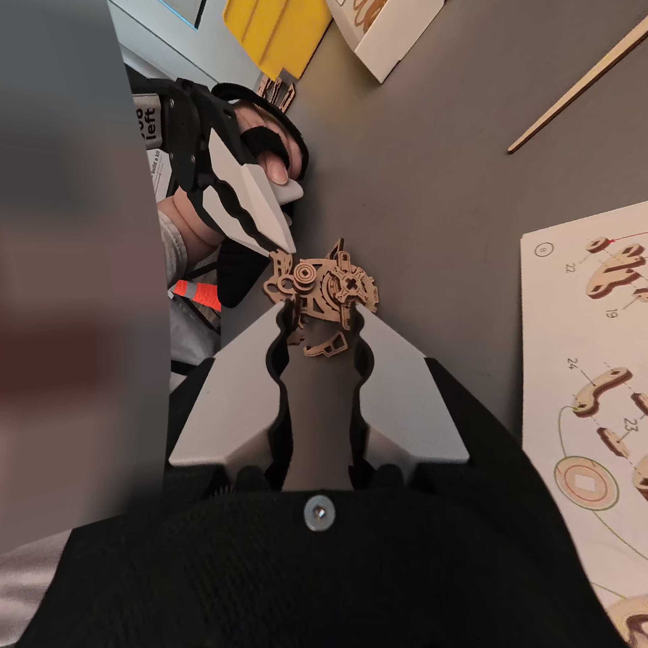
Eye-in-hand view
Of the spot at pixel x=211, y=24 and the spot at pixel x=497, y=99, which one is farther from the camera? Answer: The spot at pixel x=211, y=24 is deeper.
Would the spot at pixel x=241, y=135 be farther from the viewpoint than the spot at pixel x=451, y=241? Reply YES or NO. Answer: YES.
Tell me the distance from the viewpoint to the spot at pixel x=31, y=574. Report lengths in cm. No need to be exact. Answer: The camera is 19 centimeters from the spot at pixel x=31, y=574.
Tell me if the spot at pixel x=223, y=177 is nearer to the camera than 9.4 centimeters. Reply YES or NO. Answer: NO.
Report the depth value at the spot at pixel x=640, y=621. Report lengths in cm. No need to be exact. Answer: About 7 centimeters.
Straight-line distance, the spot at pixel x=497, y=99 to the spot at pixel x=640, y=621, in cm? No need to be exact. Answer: Close to 22 centimeters.
